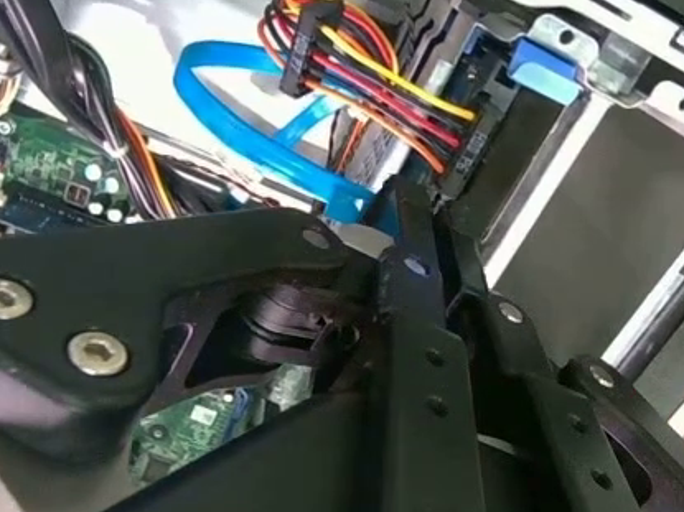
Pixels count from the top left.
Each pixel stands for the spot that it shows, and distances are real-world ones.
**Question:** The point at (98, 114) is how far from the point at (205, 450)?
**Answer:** 229 millimetres

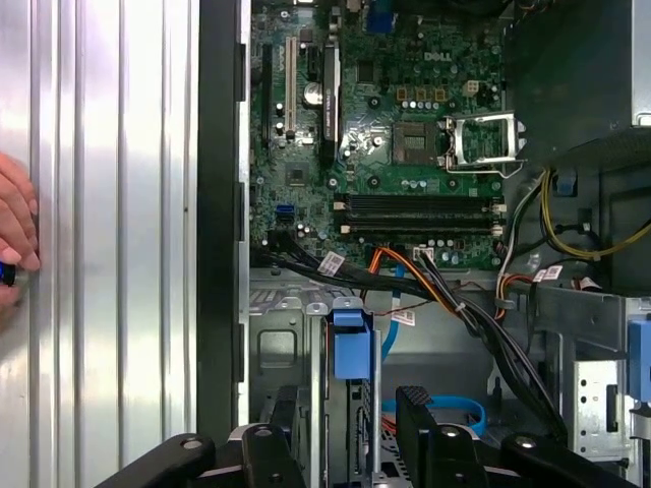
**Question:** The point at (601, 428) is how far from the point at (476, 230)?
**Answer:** 186 millimetres

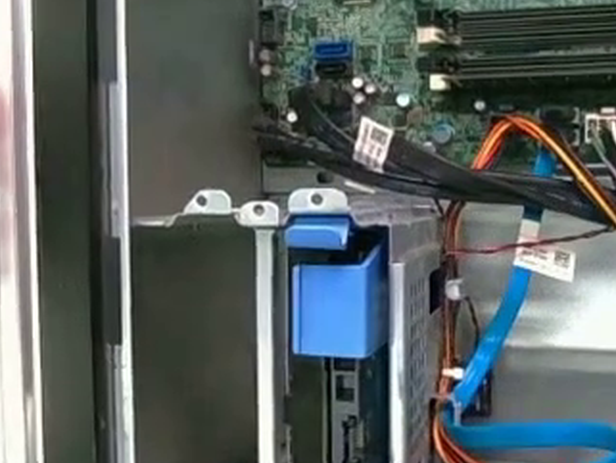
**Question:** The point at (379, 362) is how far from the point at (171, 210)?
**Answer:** 95 millimetres

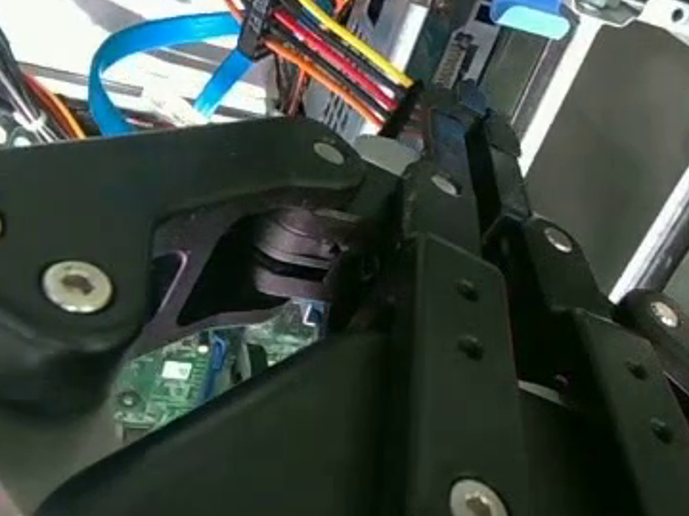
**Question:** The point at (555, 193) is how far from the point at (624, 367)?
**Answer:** 189 millimetres

